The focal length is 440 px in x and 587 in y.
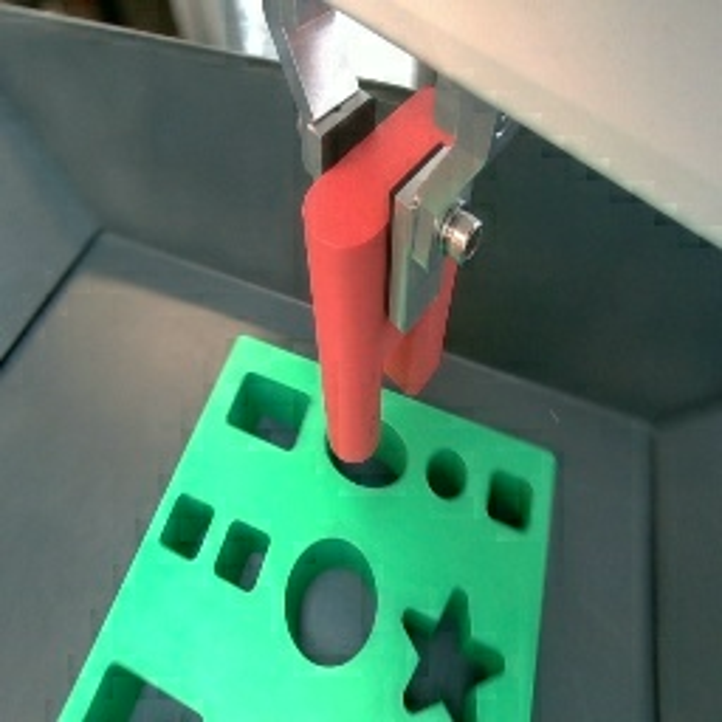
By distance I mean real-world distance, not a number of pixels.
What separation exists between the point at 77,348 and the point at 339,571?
28.4 cm

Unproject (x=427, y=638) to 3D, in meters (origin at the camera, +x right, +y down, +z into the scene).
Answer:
(0.047, 0.132, 0.276)

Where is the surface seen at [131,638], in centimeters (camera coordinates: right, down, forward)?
(-12.4, 11.7, 24.4)

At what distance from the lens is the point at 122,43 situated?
0.328 m

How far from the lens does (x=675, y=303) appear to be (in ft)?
0.955

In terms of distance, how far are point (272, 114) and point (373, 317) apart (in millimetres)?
237

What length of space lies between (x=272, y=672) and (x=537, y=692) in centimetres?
16.3

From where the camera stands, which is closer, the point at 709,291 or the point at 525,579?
the point at 525,579

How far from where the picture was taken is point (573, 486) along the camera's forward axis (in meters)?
0.324

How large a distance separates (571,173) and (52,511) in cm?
41.0

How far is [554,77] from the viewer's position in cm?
6.9

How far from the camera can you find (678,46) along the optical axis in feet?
0.192

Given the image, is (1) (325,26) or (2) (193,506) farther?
(2) (193,506)

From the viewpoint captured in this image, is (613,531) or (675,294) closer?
(675,294)

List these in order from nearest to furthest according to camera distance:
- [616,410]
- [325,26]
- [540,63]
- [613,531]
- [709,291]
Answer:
1. [540,63]
2. [325,26]
3. [709,291]
4. [613,531]
5. [616,410]

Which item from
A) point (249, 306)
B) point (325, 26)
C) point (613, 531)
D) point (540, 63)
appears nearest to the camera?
point (540, 63)

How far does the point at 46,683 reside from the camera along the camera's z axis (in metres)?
0.281

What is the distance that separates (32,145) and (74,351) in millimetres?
172

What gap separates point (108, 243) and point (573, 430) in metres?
0.460

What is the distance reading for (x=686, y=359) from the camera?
30.6 cm

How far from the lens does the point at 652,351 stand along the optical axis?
313 mm

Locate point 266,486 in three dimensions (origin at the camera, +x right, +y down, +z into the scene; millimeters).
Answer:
(-55, 60, 280)

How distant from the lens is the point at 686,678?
253 millimetres
